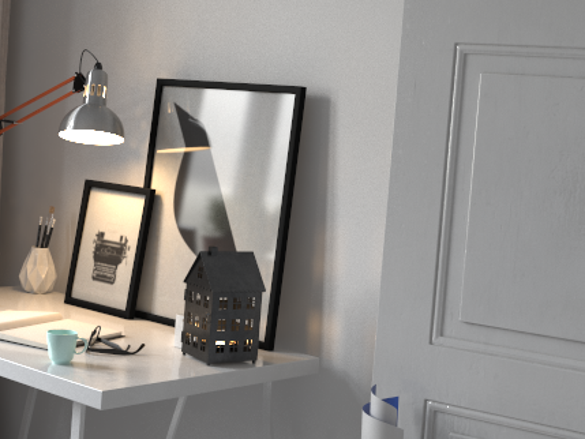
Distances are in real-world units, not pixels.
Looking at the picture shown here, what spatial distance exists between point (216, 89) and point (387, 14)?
51 cm

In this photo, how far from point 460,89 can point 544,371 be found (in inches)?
22.5

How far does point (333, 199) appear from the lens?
2.79 m

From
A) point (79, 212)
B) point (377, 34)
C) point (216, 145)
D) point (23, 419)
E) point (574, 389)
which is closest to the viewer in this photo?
point (574, 389)

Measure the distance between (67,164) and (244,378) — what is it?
1108 mm

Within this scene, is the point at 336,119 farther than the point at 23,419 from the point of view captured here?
No

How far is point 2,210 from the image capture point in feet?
11.9

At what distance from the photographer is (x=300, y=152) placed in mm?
2849

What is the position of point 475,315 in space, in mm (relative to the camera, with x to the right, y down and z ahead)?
(360, 189, 2394)

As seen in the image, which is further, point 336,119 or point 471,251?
point 336,119

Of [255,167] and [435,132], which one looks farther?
[255,167]

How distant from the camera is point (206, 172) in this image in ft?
9.74

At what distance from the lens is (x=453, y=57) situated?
240 cm

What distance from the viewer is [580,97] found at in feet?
7.43

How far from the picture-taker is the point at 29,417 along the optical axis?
342cm

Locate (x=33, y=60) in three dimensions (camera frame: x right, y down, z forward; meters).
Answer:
(-0.76, -0.47, 3.52)

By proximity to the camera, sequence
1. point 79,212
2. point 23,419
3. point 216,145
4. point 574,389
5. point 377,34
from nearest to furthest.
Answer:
point 574,389 < point 377,34 < point 216,145 < point 79,212 < point 23,419

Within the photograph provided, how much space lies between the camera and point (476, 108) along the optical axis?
2.38m

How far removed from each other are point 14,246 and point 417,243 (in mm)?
1566

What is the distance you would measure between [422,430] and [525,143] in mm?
616

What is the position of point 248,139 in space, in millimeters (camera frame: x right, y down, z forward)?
(-104, -191, 2885)

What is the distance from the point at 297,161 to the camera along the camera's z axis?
9.36 ft

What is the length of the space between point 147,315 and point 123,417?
0.37 meters
